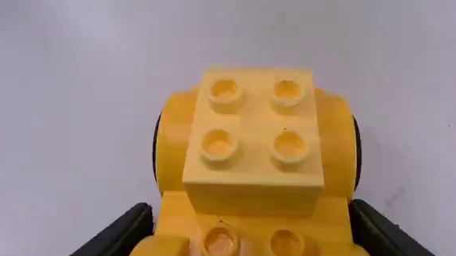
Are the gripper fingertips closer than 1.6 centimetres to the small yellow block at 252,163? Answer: No
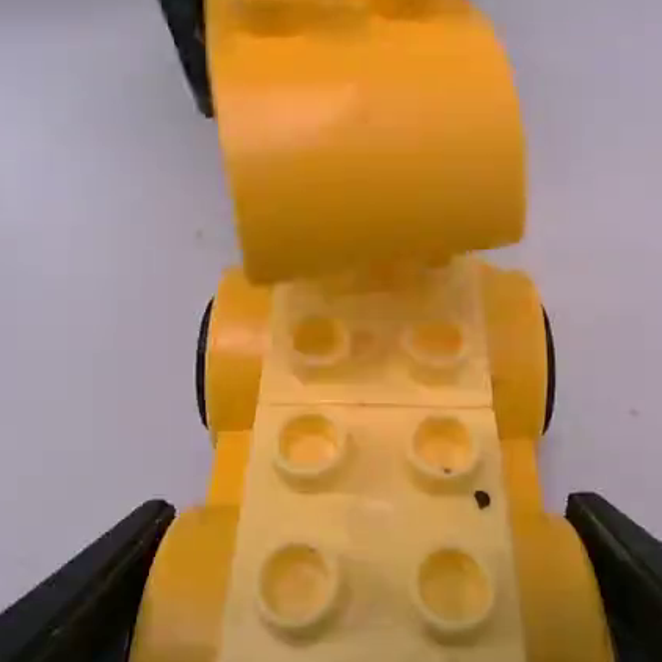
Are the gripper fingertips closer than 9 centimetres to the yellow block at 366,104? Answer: Yes
